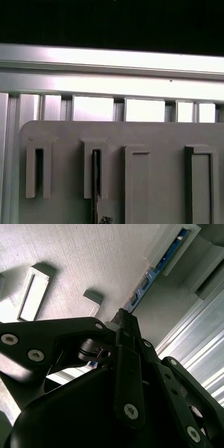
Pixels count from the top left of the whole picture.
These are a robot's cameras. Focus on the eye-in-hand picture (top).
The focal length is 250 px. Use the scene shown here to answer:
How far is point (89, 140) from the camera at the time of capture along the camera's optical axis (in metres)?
0.166

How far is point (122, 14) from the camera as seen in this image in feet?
3.385

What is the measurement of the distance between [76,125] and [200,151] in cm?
8.9

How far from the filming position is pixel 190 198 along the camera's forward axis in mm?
183

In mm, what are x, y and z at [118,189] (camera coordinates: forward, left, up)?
(180, -5, -56)

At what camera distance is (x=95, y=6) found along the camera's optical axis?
101.4 cm

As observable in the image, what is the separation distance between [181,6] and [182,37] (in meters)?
0.132

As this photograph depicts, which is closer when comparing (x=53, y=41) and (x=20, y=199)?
(x=20, y=199)

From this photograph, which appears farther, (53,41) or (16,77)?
(53,41)

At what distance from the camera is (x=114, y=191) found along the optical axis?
0.180 metres

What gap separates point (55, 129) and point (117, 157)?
1.91 inches

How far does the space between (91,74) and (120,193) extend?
0.090 m

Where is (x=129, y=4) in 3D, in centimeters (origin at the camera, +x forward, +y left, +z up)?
(104.2, -6.7, 43.0)

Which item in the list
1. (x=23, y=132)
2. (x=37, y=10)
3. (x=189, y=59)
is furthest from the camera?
(x=37, y=10)

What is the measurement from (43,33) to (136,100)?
0.868 meters

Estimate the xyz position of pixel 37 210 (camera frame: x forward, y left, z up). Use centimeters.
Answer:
(17.0, 5.2, -7.0)

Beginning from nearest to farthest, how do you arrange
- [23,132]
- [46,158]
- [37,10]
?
[46,158] < [23,132] < [37,10]

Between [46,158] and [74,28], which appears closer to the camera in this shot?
[46,158]

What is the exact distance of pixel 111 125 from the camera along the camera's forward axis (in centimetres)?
18.4

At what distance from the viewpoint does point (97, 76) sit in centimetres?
19.3

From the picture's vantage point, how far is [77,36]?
3.240 ft

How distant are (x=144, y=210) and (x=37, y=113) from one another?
103 millimetres

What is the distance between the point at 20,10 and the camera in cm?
95.3
